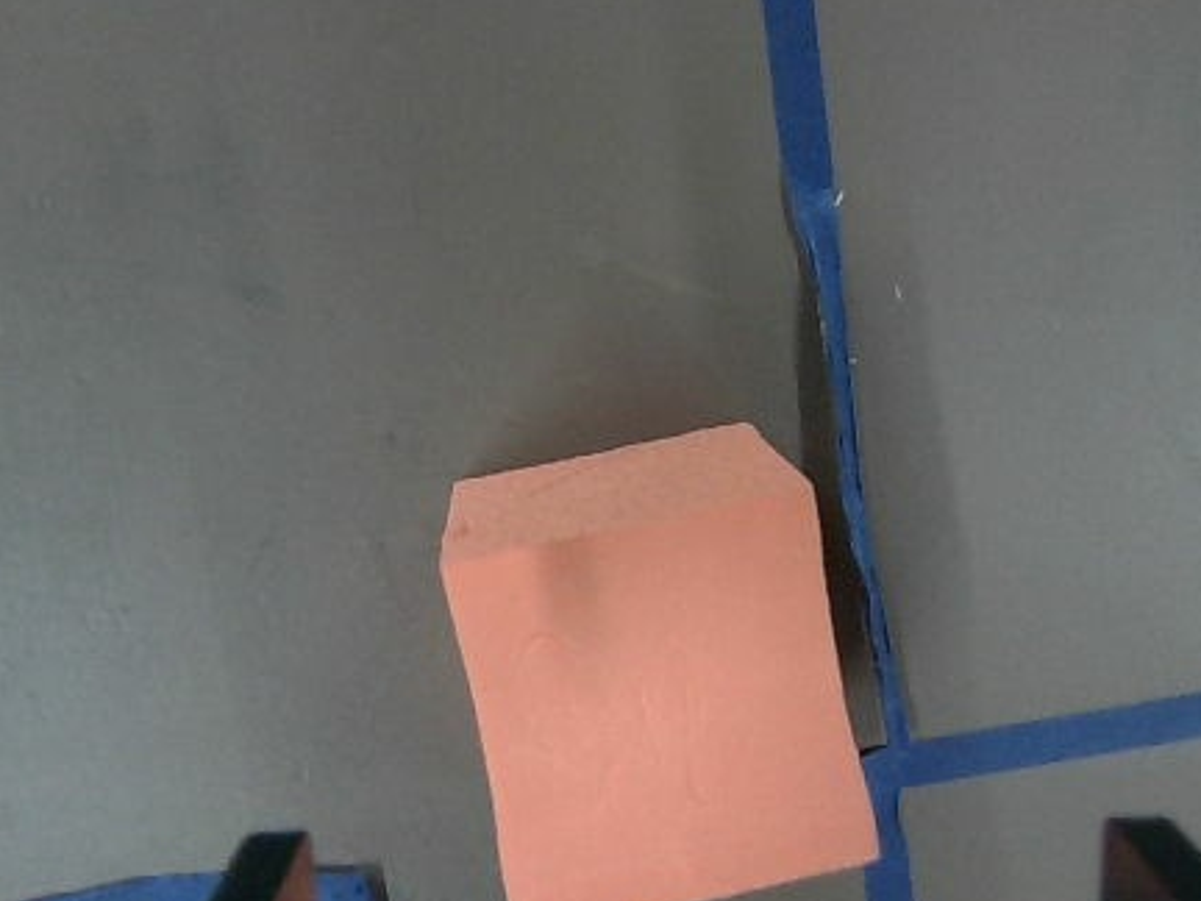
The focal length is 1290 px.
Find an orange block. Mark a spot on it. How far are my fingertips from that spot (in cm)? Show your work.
Where the fingertips would meet: pixel (699, 856), depth ≈ 16.0 cm
Orange block: pixel (638, 593), depth ≈ 19.4 cm
Forward = object depth - fingertip depth = 19.4 - 16.0 = 3.4 cm
Right of the fingertips ≈ -0.7 cm
Down from the fingertips ≈ -2.7 cm
Distance = sqrt(forward^2 + right^2 + down^2) = sqrt(3.4^2 + (-0.7)^2 + (-2.7)^2) = 4.4 cm
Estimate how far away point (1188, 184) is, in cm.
25.2
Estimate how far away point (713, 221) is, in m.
0.246
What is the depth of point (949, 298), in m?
0.252
